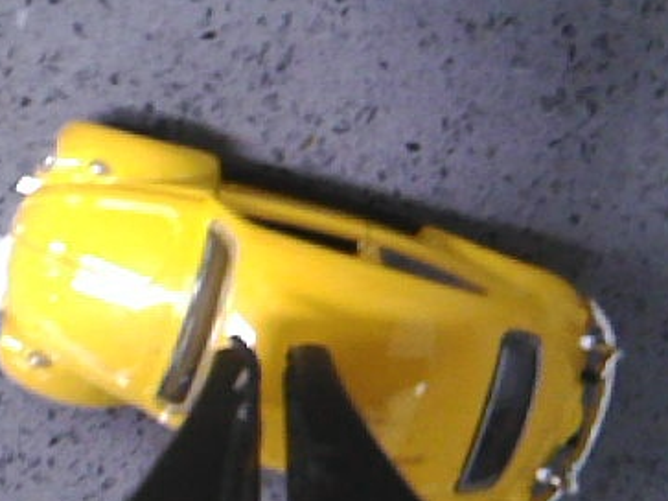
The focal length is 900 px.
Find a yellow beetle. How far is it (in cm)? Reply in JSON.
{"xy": [475, 361], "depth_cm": 13.8}
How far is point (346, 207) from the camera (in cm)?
17.3
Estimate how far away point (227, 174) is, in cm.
17.2
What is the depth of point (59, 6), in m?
0.172
